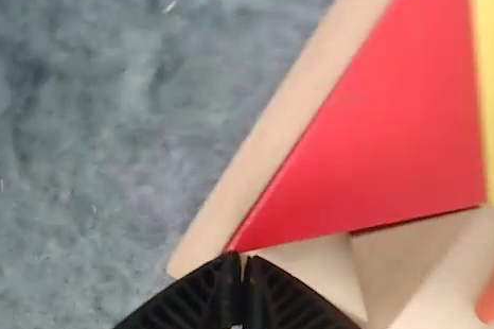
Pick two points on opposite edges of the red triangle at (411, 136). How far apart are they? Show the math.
Physical size ≈ 4.5 cm
Opposite edges: (336, 86), (484, 186)
Size in pixels = √((484 - 336)² + (186 - 86)²) = 179 px
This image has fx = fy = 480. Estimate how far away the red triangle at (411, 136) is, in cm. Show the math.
Distance = focal length × physical size / size in pixels = 480 × 4.5 / 179 = 12.1 cm
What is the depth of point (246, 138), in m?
0.118
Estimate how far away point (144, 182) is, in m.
0.129
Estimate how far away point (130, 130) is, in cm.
12.4
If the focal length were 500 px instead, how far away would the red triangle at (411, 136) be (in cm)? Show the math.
Distance = focal length × physical size / size in pixels = 500 × 4.5 / 179 = 12.6 cm
